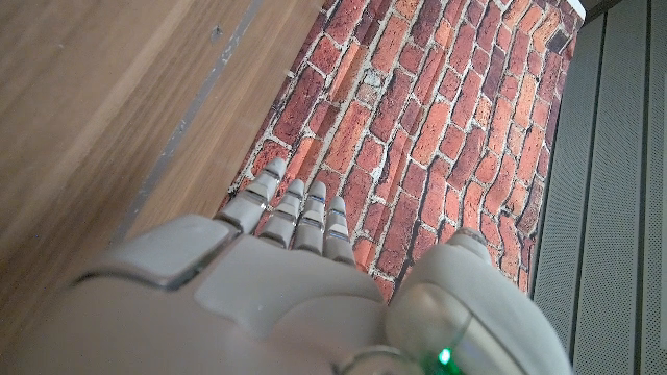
The depth of pixel (65, 29) is 0.101 m.
The image puts pixel (237, 61) at a depth of 0.270 m.
From the viewpoint of this photo, pixel (388, 186) is 0.578 m away.
The distance from the camera to pixel (418, 247) is 0.563 m.
